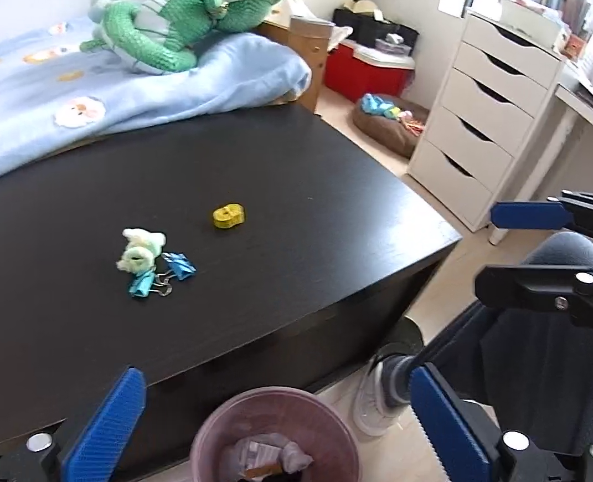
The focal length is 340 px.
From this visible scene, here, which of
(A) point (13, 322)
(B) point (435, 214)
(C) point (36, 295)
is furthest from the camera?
(B) point (435, 214)

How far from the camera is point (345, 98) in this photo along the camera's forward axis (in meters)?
1.703

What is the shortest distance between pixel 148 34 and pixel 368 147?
1.020 m

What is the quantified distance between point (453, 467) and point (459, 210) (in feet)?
3.909

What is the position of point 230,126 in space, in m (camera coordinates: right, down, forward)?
(-0.101, -0.181, 0.508)

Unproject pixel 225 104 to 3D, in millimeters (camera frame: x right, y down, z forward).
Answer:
(-116, -231, 534)

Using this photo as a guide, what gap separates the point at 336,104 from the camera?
1.622 meters

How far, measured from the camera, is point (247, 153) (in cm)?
45.6

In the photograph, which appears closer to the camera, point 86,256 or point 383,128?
point 86,256

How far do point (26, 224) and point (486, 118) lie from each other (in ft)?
3.760

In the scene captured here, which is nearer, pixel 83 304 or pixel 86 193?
pixel 83 304

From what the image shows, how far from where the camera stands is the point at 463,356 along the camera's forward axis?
1.093 feet

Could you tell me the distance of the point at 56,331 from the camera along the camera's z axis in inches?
9.04

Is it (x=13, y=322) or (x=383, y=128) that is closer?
(x=13, y=322)

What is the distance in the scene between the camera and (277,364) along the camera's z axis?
396mm

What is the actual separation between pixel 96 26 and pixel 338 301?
0.782 metres

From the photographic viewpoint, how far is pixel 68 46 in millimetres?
805

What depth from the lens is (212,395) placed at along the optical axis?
35.3cm

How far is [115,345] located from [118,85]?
447mm

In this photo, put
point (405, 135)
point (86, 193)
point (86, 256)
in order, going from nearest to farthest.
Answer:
point (86, 256), point (86, 193), point (405, 135)

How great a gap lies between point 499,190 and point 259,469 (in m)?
1.023

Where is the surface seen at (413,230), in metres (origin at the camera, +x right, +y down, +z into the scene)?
(0.143, -0.015, 0.398)

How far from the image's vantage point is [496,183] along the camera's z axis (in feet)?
3.128
